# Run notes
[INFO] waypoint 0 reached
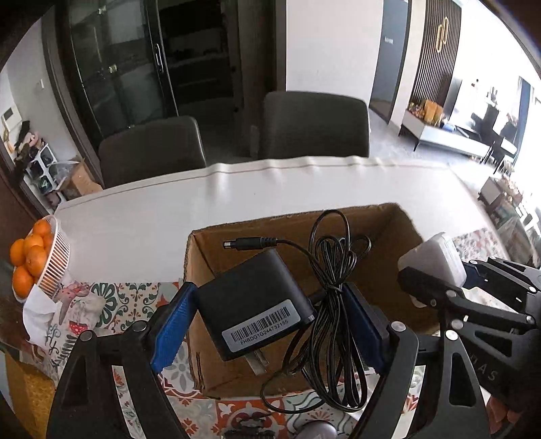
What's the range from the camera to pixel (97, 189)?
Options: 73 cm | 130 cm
130 cm
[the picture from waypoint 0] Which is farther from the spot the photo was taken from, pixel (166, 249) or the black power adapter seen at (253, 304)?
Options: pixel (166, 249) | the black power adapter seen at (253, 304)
pixel (166, 249)
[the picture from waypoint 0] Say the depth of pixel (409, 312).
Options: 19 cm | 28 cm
19 cm
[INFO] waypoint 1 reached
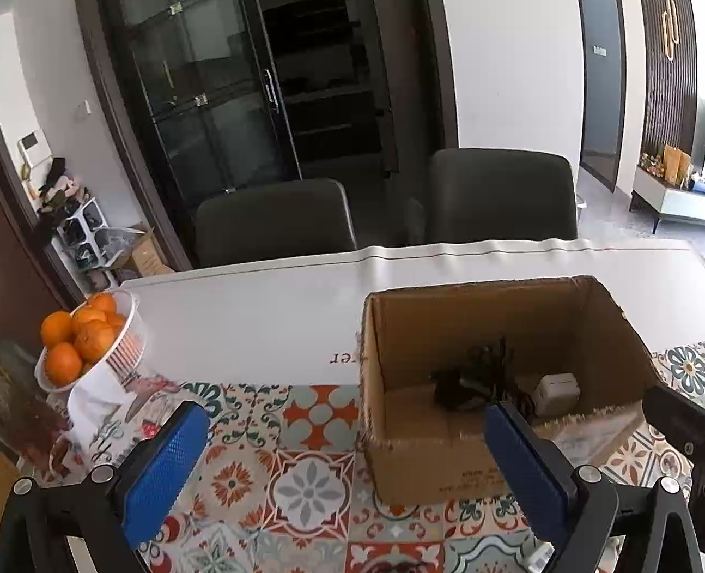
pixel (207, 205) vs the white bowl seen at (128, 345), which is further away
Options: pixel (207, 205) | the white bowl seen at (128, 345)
pixel (207, 205)
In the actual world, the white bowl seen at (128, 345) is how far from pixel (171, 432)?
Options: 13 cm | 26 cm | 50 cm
50 cm
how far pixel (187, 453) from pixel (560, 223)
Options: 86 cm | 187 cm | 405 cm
86 cm
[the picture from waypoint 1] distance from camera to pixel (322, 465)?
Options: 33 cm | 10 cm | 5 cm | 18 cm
33 cm
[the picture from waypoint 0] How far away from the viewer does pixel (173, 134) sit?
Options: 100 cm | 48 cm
48 cm
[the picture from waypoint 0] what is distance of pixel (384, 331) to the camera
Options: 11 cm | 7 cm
7 cm
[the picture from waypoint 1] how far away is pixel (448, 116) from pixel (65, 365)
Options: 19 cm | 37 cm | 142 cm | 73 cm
142 cm
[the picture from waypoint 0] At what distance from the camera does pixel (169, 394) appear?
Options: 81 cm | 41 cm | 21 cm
21 cm
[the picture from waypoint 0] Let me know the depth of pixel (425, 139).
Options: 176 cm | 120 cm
176 cm
